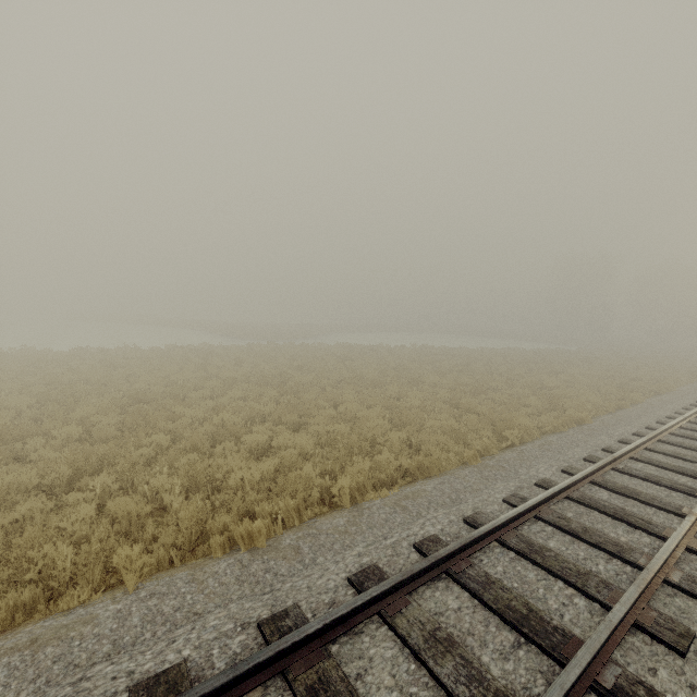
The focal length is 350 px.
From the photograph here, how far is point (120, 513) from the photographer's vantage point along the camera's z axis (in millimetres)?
5398

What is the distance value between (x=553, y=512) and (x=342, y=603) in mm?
3824

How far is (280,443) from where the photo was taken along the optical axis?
8.55 metres

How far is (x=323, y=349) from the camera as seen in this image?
96.7ft

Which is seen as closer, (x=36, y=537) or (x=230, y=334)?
(x=36, y=537)

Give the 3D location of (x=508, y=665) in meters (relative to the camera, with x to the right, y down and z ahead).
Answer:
(1.45, 2.89, 3.17)

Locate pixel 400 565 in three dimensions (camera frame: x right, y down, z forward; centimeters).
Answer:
(65, 271, 435)

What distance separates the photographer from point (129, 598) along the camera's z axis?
391cm

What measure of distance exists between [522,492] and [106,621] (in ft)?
20.5

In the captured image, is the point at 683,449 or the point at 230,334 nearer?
the point at 683,449

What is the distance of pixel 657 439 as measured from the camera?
30.2 feet

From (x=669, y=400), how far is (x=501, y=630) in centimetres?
1670

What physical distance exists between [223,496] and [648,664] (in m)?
6.11

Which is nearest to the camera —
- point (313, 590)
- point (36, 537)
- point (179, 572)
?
point (313, 590)

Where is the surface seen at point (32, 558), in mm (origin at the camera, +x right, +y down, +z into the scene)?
(-4223, 2799, 4652)

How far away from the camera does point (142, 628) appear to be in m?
3.53

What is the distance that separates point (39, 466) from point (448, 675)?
7.92 metres

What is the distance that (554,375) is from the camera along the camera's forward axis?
69.6ft

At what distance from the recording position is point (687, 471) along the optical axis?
738 centimetres

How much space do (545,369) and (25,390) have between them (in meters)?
25.9

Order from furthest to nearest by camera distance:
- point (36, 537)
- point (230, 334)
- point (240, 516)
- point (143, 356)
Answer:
1. point (230, 334)
2. point (143, 356)
3. point (240, 516)
4. point (36, 537)

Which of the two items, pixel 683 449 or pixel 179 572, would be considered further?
pixel 683 449

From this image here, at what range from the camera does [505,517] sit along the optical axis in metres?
5.07
